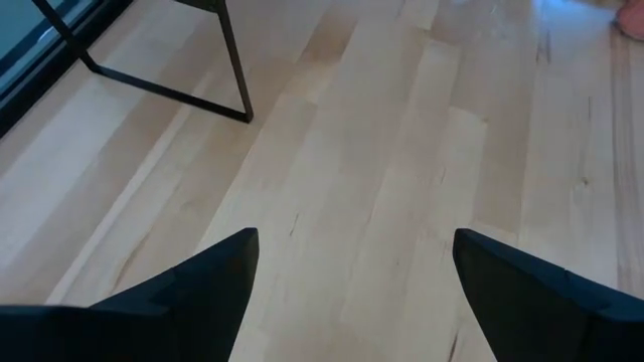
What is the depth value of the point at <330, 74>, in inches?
Approximately 15.3in.
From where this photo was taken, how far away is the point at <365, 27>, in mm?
It's roughly 424mm from the lens.
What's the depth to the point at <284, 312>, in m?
About 0.277m.
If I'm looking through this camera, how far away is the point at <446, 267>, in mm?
Estimated at 299mm.
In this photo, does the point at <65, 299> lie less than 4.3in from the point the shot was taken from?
No.
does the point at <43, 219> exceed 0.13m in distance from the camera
Yes.
